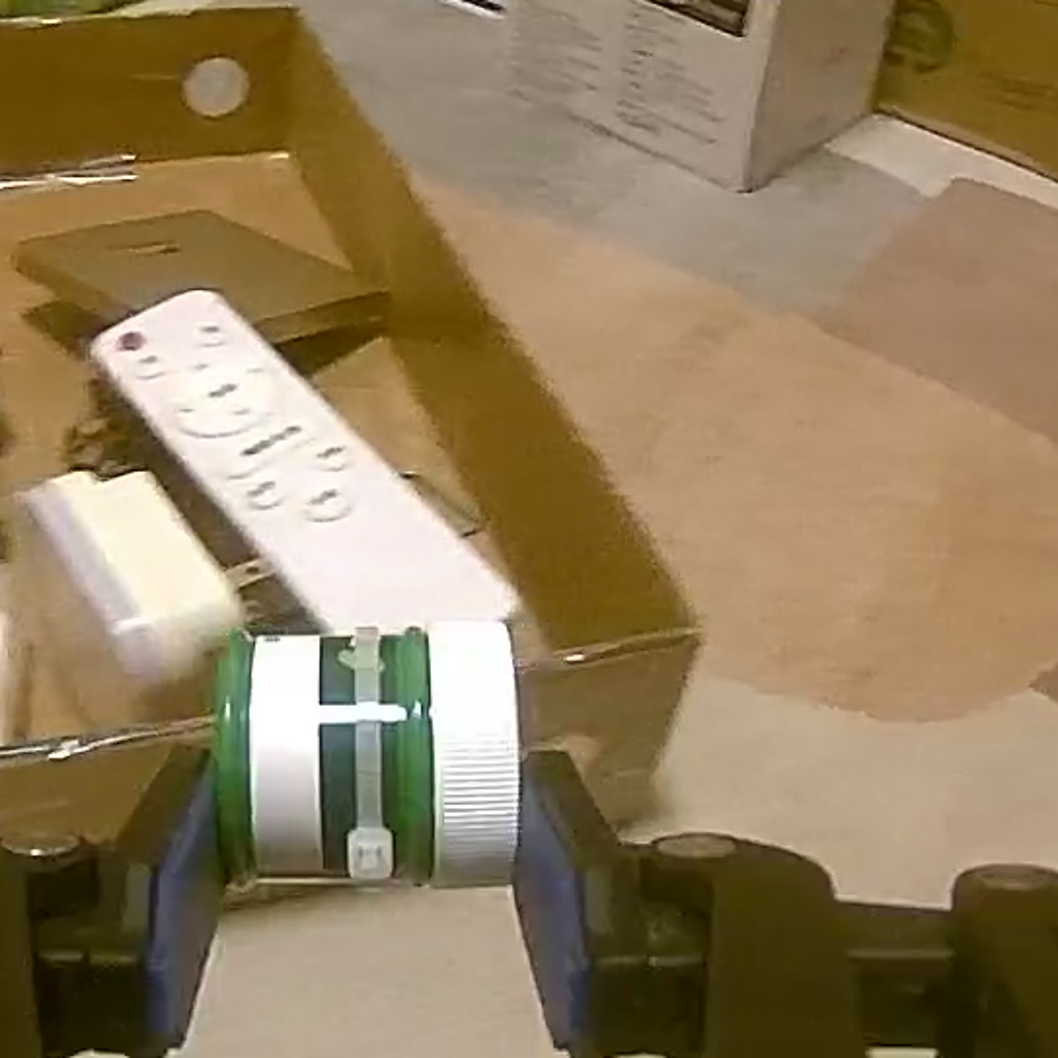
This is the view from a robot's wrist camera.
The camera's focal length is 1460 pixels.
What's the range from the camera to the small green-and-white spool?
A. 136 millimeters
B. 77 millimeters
A
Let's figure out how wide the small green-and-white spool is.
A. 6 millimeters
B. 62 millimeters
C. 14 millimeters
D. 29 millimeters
D
